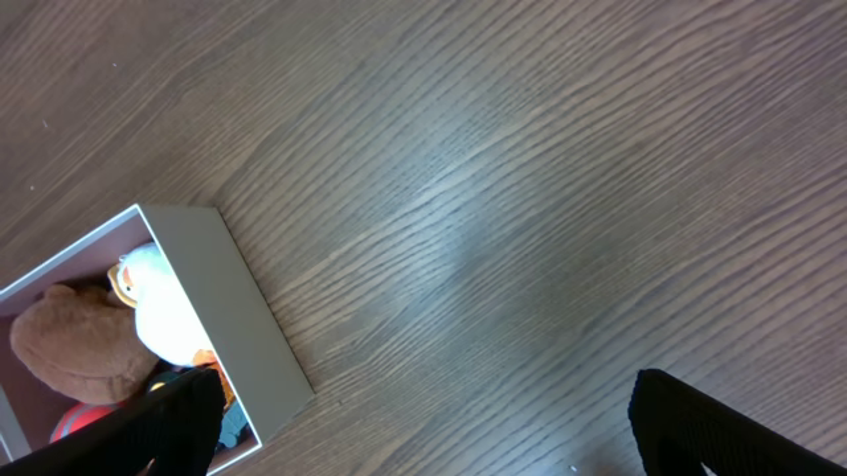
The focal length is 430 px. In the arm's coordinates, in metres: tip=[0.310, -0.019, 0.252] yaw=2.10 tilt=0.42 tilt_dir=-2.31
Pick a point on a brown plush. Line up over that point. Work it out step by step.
Brown plush: pixel (77, 345)
Spot straight below the gripper: (463, 270)
Offset right in the picture: about -0.287 m
Offset up in the picture: about -0.056 m
Picture right, in the arm's axes = (cos(yaw), sin(yaw)) = (cos(2.10), sin(2.10)) = (-0.505, 0.863)
Picture up, in the arm's axes = (-sin(yaw), cos(yaw)) = (-0.863, -0.505)
Move = offset right * picture right + offset up * picture up = -0.287 * (-0.505, 0.863) + (-0.056) * (-0.863, -0.505) = (0.193, -0.219) m
New position = tip + move = (0.310, -0.019) + (0.193, -0.219) = (0.503, -0.238) m
Length of the move = sqrt(0.193^2 + (-0.219)^2) = 0.292 m
Lined up to begin with (within 0.02 m)? 0.292 >= 0.02, so no
